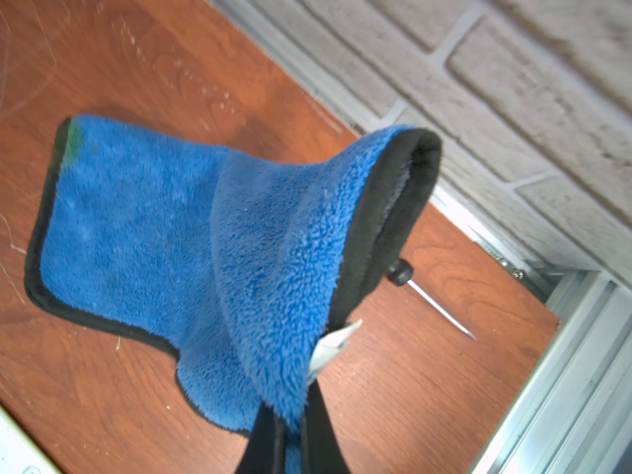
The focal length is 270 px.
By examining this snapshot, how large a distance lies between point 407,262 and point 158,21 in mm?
287

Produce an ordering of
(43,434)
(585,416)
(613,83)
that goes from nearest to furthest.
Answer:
(613,83), (43,434), (585,416)

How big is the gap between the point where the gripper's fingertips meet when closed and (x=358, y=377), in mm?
144

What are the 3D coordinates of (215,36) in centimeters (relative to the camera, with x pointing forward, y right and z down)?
(22.9, -9.0, -16.7)

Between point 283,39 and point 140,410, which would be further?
point 283,39

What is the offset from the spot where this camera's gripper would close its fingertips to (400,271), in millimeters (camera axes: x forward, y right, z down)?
(117, 70, -25)

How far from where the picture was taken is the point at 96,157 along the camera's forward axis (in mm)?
200

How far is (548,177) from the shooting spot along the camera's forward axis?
0.216 m

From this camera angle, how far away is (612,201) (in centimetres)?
20.6

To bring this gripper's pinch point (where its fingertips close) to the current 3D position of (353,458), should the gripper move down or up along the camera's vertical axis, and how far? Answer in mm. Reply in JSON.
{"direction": "down", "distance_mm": 115}

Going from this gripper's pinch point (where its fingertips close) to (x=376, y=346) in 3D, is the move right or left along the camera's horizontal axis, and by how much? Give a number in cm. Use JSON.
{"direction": "right", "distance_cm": 5.5}

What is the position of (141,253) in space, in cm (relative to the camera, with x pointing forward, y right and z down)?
(19.5, -13.4, 1.2)

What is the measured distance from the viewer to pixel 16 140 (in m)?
0.198

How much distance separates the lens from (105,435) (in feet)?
0.628

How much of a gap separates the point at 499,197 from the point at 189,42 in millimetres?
306

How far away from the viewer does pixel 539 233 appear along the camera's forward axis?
26.1 centimetres

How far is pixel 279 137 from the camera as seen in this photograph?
230 millimetres

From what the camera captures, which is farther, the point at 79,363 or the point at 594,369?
the point at 594,369

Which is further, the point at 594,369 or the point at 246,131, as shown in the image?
the point at 594,369

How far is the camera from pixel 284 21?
224mm

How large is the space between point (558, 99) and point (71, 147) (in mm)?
346

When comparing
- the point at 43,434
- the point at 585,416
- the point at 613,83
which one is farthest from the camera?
the point at 585,416

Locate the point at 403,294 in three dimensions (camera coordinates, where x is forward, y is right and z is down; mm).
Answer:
(232, 73, 45)

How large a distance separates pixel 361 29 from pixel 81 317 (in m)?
0.291

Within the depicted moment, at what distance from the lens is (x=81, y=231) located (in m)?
0.194

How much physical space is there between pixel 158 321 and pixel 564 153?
0.312 m

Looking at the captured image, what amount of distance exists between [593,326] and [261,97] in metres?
0.351
